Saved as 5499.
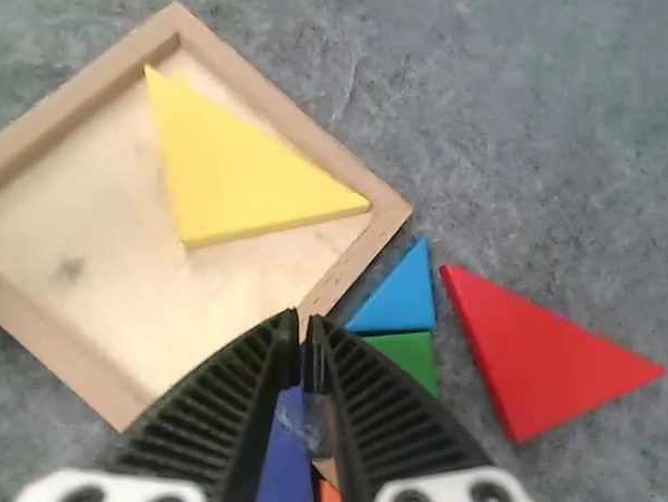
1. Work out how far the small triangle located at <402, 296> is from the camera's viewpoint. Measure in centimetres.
18.2 cm
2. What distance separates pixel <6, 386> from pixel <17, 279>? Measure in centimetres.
3.4 cm
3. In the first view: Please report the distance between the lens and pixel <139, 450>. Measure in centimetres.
8.3 cm
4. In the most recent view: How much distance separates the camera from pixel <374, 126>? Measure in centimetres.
20.7 cm
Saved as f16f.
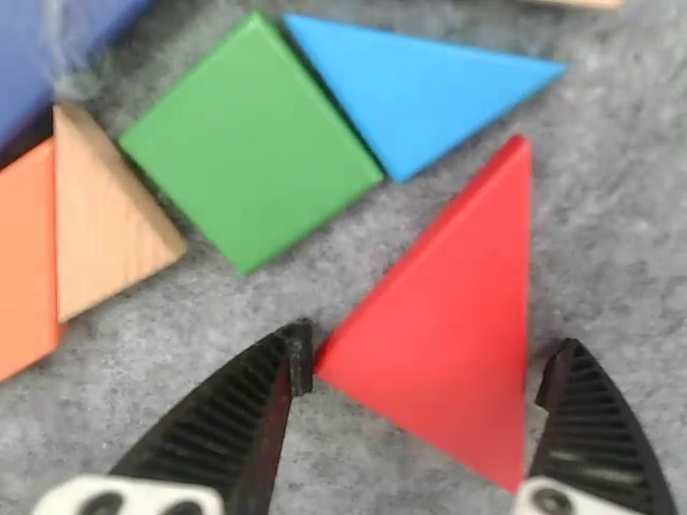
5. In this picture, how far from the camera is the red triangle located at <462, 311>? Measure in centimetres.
11.4 cm
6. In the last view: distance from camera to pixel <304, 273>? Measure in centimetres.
11.6 cm
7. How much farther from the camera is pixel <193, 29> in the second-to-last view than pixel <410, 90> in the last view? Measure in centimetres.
10.2 cm
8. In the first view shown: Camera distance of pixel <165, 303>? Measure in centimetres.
17.3 cm
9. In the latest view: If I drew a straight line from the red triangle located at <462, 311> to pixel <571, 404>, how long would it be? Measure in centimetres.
2.9 cm
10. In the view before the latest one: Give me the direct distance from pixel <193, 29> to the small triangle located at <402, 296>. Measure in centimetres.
13.0 cm
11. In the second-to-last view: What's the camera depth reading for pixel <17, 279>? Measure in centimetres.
16.5 cm
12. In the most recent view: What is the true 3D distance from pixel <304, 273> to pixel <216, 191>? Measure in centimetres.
3.0 cm
